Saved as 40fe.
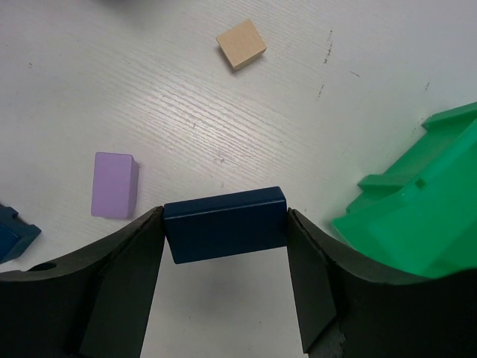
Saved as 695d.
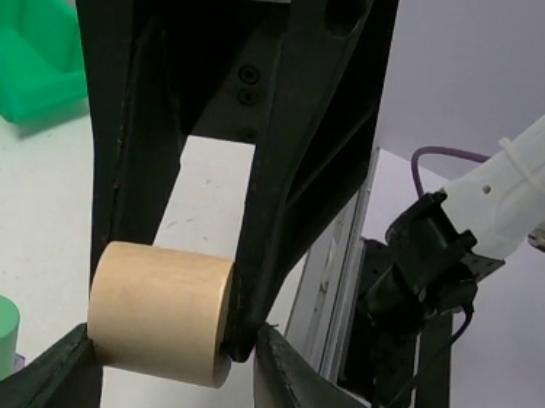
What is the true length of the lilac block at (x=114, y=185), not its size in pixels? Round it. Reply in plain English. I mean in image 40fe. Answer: The estimated length of the lilac block at (x=114, y=185) is 5 cm.
